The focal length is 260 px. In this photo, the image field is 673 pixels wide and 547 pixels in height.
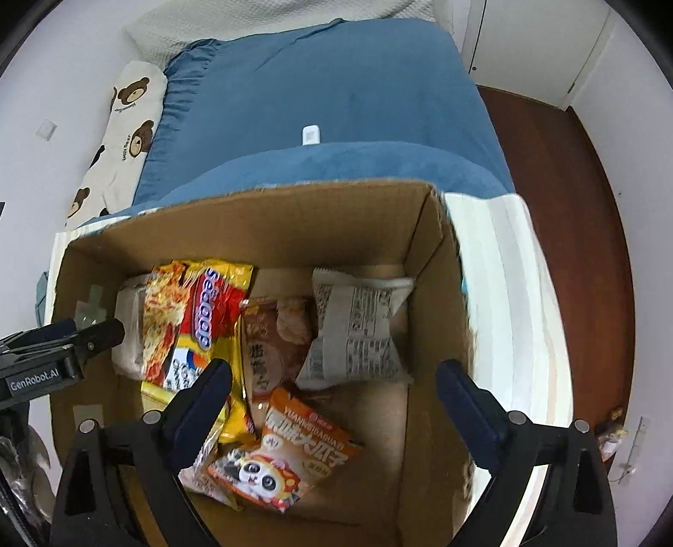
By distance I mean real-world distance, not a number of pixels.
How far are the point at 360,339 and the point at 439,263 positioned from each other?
0.070m

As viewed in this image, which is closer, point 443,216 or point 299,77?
point 443,216

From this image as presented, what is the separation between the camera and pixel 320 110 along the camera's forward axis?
2.129 feet

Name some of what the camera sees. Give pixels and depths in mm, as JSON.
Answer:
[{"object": "orange panda packet", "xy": [292, 450], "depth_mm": 160}, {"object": "box", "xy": [292, 228], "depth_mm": 167}]

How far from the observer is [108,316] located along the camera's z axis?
0.216 m

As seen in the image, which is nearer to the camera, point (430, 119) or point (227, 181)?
point (227, 181)

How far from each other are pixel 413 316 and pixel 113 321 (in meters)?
0.219

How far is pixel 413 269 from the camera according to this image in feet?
0.615

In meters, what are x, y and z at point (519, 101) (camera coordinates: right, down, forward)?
(1.119, -1.072, 1.071)

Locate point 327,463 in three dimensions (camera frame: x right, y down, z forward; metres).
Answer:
(-0.007, 0.143, 0.163)

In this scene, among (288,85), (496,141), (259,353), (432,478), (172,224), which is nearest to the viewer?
(432,478)

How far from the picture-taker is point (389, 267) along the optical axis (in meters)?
0.216

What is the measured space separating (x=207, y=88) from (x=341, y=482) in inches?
47.00

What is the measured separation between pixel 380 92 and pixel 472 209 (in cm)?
62.3

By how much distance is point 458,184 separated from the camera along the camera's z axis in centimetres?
23.9

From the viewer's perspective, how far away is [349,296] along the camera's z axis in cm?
18.5

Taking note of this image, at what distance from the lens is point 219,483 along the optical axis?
153 mm

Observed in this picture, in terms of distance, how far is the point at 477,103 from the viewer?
0.592 m
